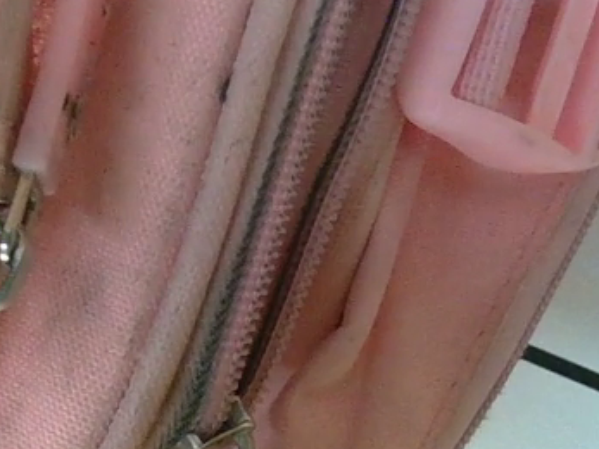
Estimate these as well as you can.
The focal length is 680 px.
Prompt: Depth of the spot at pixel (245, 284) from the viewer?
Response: Looking through the camera, the spot at pixel (245, 284) is about 8.7 centimeters away.

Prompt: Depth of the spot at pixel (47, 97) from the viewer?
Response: Looking through the camera, the spot at pixel (47, 97) is about 7.9 centimeters away.

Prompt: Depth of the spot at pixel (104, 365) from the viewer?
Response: Looking through the camera, the spot at pixel (104, 365) is about 8.5 centimeters away.

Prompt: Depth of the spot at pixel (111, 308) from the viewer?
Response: Looking through the camera, the spot at pixel (111, 308) is about 8.5 centimeters away.

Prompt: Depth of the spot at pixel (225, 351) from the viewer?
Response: Looking through the camera, the spot at pixel (225, 351) is about 8.7 centimeters away.

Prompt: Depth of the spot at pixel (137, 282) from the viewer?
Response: Looking through the camera, the spot at pixel (137, 282) is about 8.5 centimeters away.

